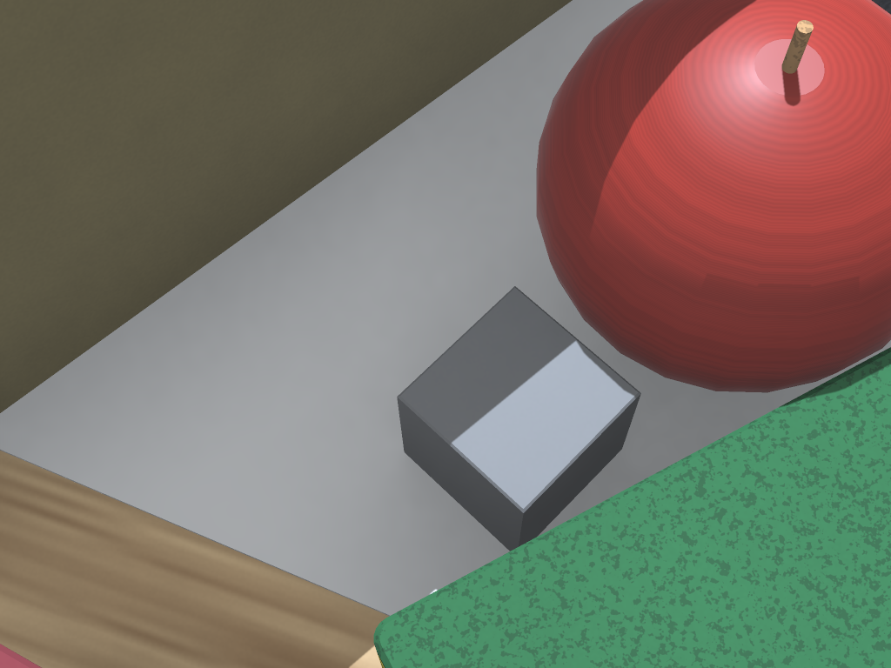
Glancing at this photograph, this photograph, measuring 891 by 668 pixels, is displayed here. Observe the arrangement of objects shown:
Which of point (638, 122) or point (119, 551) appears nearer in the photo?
point (638, 122)

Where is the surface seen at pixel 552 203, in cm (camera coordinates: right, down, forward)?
(1.9, -2.3, 22.3)

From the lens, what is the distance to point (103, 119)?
21.2 centimetres

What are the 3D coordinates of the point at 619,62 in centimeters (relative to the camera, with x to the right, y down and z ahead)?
(2.9, -4.6, 21.4)

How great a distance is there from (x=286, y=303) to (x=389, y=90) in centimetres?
5.1

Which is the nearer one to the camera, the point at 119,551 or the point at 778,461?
the point at 778,461

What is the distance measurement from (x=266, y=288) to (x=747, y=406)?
103 millimetres

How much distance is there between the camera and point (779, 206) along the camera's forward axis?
0.648 ft

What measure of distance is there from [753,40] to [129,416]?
0.460 ft

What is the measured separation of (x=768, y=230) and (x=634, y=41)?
0.135 feet

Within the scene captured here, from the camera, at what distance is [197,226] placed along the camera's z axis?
0.839ft

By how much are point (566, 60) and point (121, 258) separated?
112 millimetres

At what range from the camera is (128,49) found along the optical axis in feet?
0.666

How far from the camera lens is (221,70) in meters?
0.224

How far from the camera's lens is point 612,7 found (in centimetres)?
29.6

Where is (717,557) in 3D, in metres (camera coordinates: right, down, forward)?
(0.044, 0.036, 0.204)

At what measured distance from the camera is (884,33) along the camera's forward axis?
0.210 m

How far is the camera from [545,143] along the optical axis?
8.98 inches

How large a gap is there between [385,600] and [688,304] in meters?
0.082

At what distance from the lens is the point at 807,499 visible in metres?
0.208

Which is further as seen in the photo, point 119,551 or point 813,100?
point 119,551
